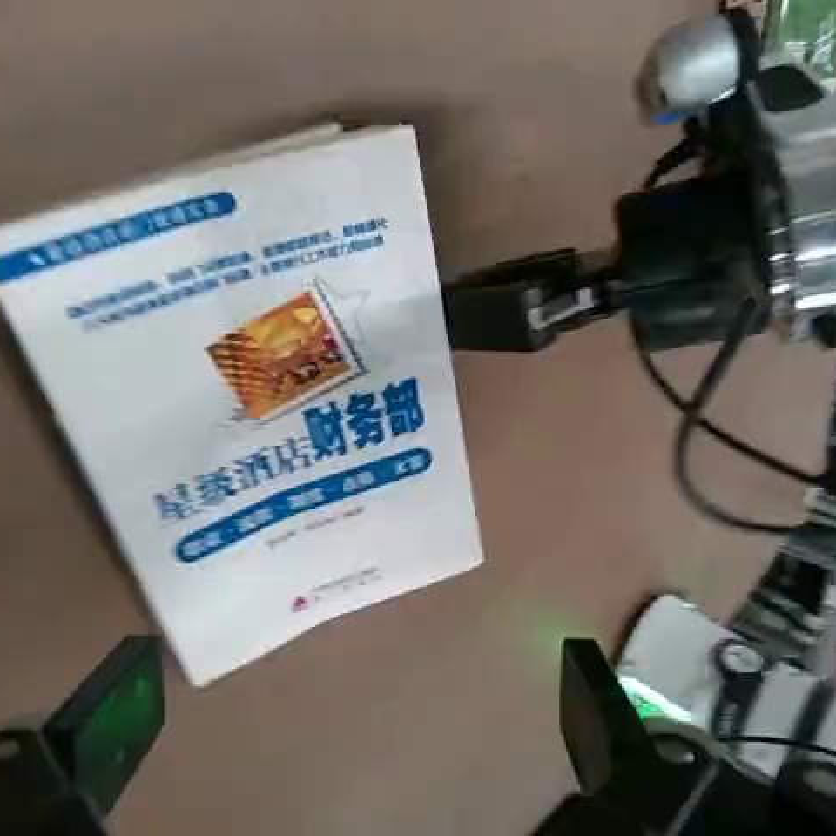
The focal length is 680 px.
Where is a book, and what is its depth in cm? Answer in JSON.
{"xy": [227, 321], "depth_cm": 27.6}
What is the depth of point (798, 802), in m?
0.09
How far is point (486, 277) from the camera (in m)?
0.33
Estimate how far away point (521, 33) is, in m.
0.39
